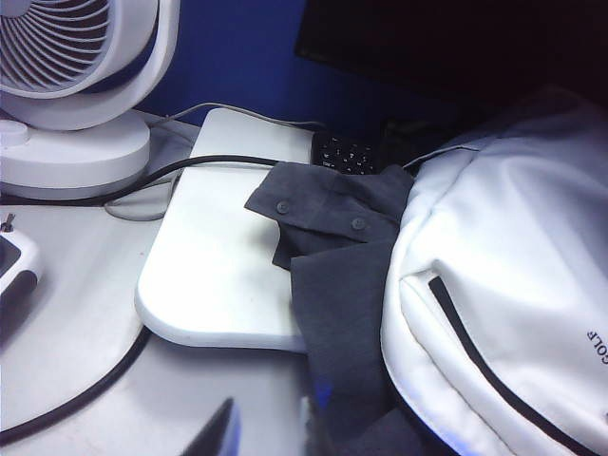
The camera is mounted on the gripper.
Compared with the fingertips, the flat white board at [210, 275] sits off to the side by 3 inches to the left.
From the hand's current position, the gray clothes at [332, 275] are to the right.
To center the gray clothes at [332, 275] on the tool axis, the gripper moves 1 inch to the right and 4 inches down.
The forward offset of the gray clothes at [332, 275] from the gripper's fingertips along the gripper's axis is 7 inches.
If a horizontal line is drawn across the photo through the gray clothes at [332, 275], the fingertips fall below it.
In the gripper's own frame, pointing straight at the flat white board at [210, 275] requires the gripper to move down.
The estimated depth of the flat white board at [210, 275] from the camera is 14 inches.
